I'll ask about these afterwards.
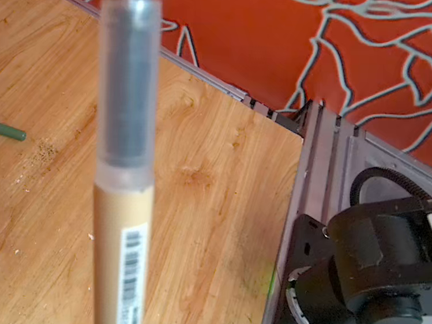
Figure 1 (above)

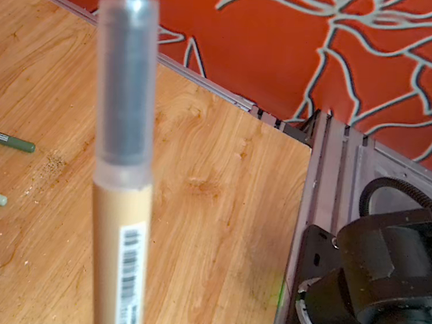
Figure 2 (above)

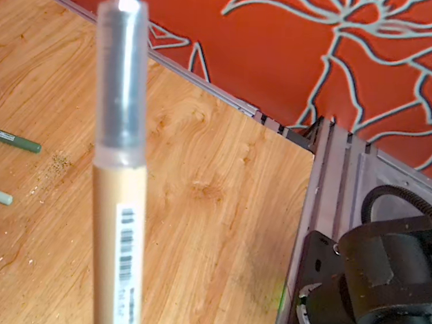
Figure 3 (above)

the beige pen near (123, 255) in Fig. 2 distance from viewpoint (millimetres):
72
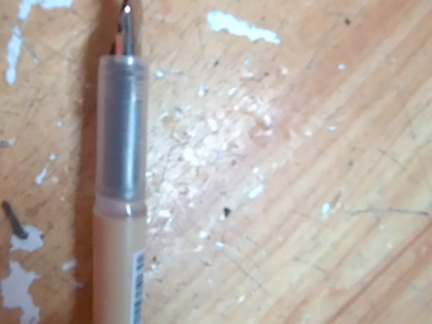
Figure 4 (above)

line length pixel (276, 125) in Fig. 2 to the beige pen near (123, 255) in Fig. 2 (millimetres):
577
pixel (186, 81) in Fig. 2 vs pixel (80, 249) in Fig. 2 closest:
pixel (80, 249) in Fig. 2
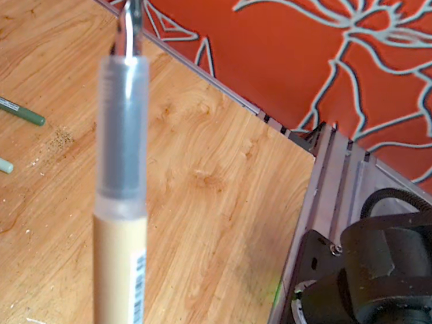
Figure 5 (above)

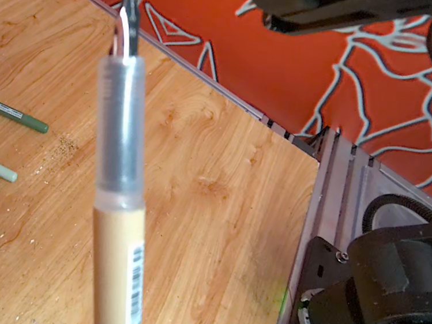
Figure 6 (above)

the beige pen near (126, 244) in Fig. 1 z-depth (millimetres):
69
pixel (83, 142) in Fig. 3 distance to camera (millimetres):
438
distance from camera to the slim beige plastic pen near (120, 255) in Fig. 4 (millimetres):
79
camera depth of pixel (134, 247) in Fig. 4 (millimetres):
81
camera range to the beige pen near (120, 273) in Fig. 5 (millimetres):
81
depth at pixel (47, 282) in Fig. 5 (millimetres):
313
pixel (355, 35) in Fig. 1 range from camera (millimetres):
590
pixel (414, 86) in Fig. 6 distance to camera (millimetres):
607
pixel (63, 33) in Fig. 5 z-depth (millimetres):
493
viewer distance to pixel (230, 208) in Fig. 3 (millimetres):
481
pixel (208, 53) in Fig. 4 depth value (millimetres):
92
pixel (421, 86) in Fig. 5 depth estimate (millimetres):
608
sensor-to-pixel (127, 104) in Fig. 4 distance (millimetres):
76
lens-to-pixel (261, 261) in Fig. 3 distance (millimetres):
458
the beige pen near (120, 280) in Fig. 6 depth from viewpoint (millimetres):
81
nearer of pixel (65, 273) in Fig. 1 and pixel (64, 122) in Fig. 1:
pixel (65, 273) in Fig. 1
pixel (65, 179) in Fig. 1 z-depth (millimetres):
388
